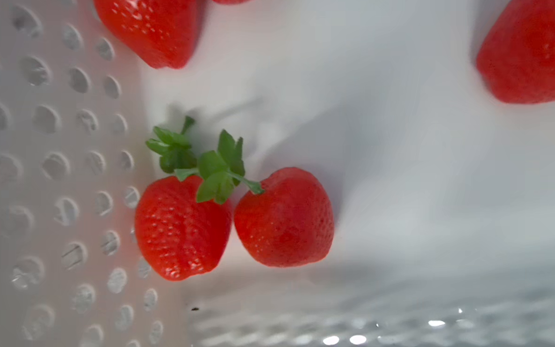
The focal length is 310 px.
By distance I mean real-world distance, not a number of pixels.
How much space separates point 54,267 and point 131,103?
0.072 m

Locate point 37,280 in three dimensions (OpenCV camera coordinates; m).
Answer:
(-0.075, 0.032, 0.104)

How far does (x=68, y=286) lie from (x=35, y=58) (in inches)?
2.82

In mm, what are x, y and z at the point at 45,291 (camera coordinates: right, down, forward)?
(-73, 35, 106)

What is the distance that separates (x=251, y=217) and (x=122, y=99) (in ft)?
0.250

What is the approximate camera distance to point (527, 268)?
0.121 metres

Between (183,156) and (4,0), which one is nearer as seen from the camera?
(4,0)

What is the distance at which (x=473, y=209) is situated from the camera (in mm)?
126

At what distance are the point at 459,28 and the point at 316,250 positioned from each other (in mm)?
101

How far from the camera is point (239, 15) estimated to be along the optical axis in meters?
0.148

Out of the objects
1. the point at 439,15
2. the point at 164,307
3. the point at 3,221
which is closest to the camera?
the point at 3,221

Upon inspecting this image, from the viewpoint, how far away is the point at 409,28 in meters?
0.128

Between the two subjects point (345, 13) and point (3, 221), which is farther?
point (345, 13)

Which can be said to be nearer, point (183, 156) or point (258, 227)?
point (258, 227)

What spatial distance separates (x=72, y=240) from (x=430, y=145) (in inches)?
5.55

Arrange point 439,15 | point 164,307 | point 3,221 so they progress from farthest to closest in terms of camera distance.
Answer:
point 164,307, point 439,15, point 3,221

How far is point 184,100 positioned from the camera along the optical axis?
15.7cm

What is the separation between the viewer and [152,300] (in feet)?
0.483

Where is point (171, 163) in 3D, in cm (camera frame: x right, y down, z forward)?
(-4.9, -0.4, 15.4)

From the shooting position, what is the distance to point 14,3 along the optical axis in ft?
0.362

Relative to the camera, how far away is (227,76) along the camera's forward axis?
0.151 metres

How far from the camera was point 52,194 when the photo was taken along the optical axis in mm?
112

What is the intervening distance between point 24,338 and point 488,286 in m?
0.170
